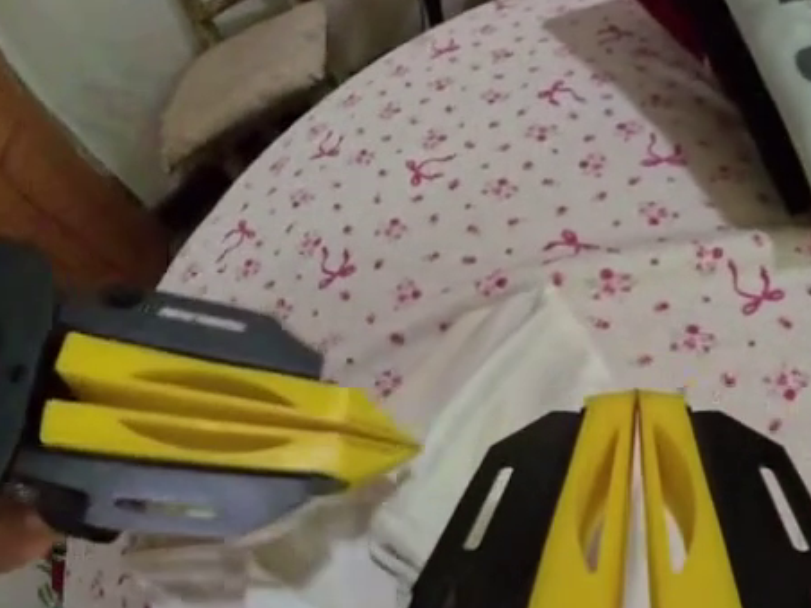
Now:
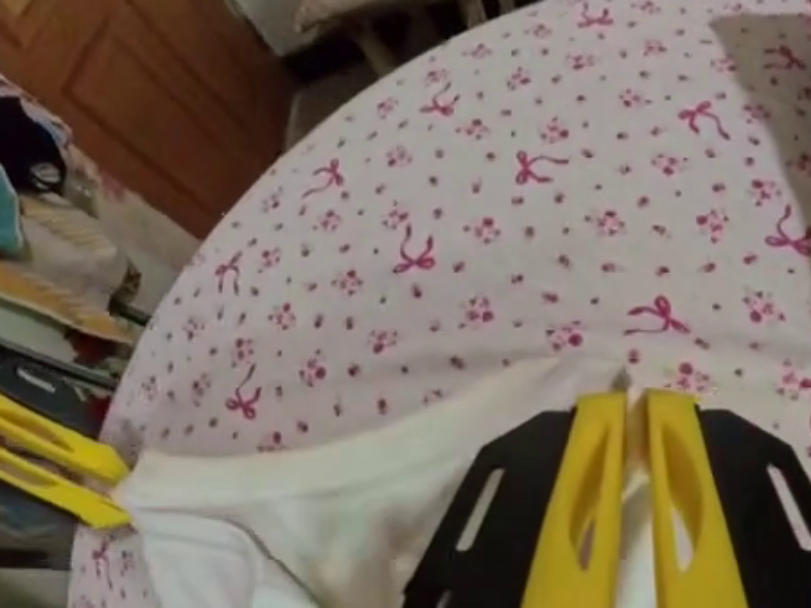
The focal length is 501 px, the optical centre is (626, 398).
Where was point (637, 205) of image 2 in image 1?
[523, 169]
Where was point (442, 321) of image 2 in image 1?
[376, 312]
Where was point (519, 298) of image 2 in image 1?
[440, 270]
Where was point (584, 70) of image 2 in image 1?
[445, 88]
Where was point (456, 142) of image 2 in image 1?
[349, 172]
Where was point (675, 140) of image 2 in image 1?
[540, 114]
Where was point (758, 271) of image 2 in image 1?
[643, 187]
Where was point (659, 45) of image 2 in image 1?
[504, 52]
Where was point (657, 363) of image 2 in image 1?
[579, 277]
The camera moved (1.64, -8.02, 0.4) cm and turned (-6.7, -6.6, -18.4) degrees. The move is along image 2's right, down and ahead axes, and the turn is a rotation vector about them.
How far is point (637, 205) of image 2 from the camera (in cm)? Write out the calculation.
In image 1: (523, 169)
Lens distortion: too large to triangulate
Depth by eye ≈ 29.3 cm
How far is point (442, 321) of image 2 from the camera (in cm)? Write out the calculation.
In image 1: (376, 312)
Lens distortion: too large to triangulate
Depth by eye ≈ 27.9 cm
